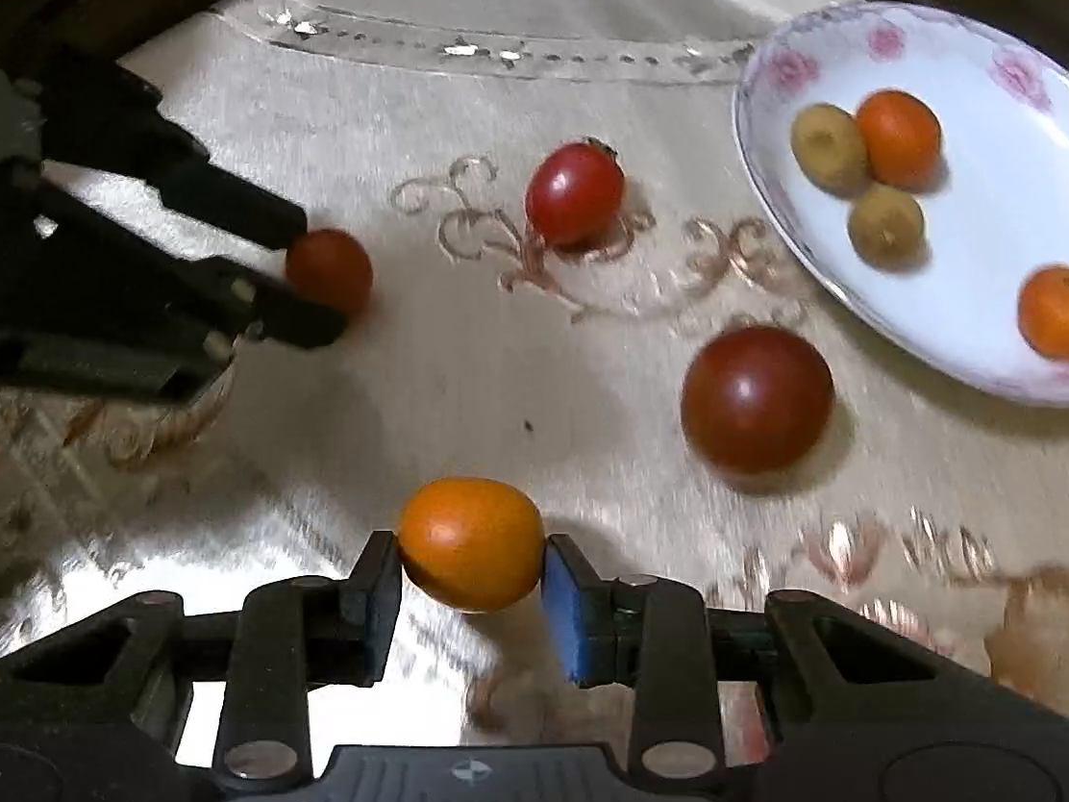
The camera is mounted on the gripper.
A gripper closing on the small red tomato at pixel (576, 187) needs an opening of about 34 mm.
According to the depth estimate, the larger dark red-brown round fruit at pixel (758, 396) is 165 mm from the camera.
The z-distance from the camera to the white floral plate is 206 mm.
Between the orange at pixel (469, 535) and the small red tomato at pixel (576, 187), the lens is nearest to the orange.
